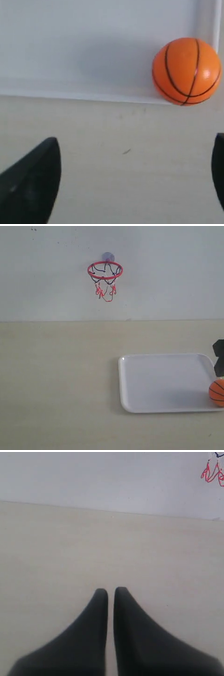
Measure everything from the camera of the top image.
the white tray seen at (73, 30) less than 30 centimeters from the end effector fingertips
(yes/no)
Yes

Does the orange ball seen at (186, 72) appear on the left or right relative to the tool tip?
Right

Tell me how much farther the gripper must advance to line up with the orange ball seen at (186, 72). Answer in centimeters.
Approximately 9.7 centimeters

